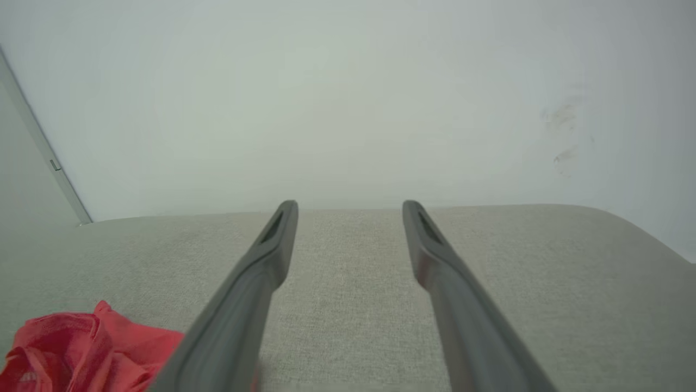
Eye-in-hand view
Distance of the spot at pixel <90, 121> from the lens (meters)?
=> approx. 0.730 meters
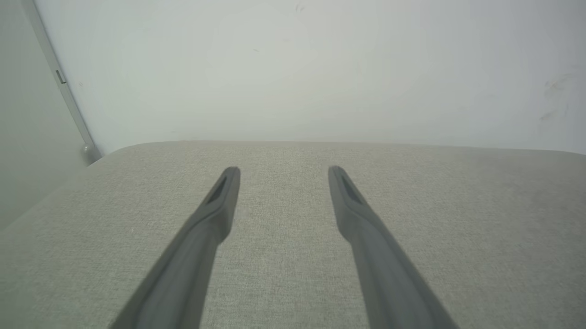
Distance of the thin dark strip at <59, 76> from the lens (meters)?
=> approx. 0.590 meters
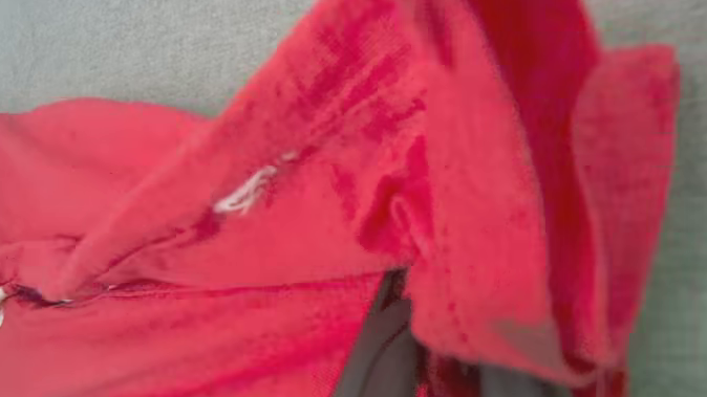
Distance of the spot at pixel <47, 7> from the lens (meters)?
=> approx. 0.340 meters
